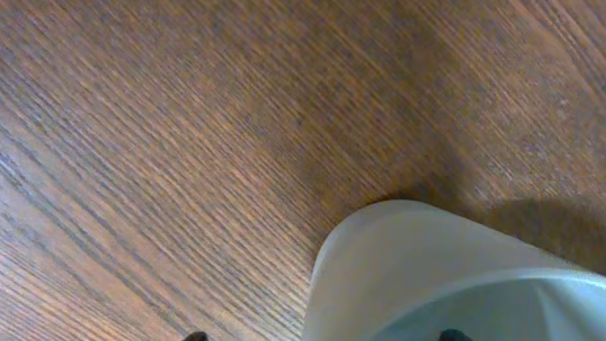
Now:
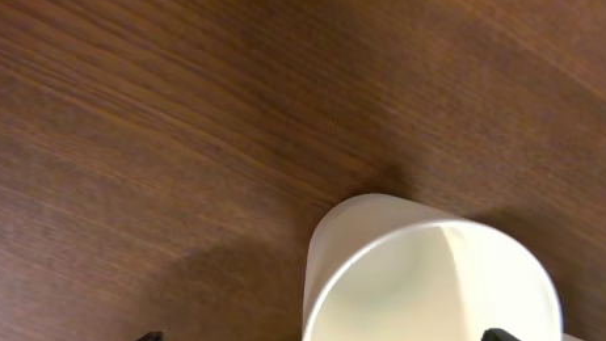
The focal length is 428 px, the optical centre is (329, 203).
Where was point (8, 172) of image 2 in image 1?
[372, 30]
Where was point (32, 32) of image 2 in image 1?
out of view
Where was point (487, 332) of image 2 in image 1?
on the gripper
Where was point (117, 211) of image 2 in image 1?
[469, 121]
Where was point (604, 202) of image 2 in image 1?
out of view
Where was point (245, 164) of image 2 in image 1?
out of view
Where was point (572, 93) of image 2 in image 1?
out of view
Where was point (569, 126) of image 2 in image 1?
out of view
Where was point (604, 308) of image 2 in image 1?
out of view
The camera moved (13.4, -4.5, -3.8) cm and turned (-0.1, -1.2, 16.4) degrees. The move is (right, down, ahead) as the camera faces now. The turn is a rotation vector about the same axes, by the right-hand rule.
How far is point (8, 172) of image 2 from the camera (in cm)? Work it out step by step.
Same point in image 1: (372, 30)
Lens distortion: small
Corrected for the turn = (372, 30) rotated by (0.1, 1.2, -16.4) degrees = (330, 23)
Disparity in x = 330 - 8 = 322 px
Pixels from centre = 330 - 329 = 1 px
Depth = (focal length × move right - pixels from centre × move ahead) / disparity = (428 × 13.4 - 1 × (-3.8)) / 322 = (5735.2 - (-3.8)) / 322 = 5739 / 322 = 17.8 cm
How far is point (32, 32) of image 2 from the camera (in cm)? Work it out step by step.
Same point in image 1: out of view, so can't triangulate
Depth ≈ 16.5 cm
